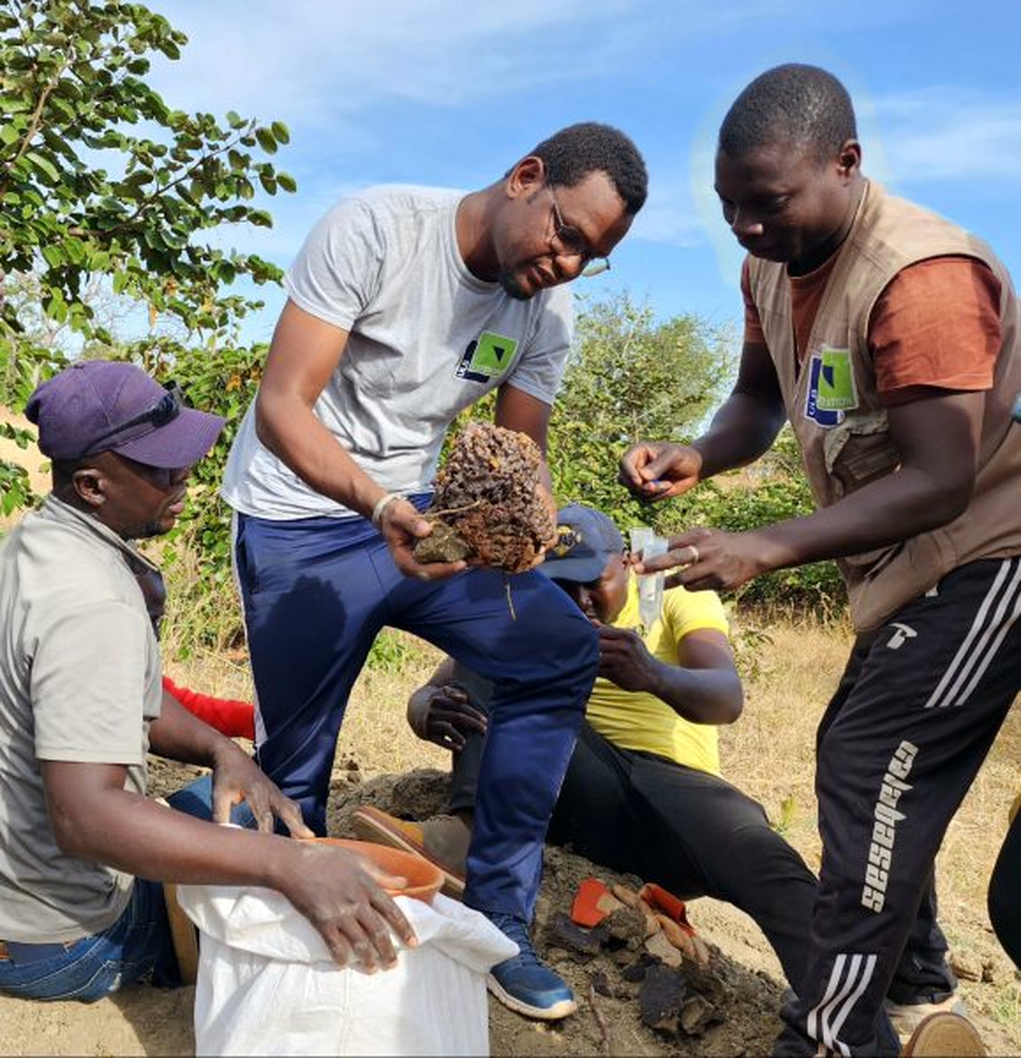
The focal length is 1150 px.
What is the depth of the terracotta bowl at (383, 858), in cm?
247.5
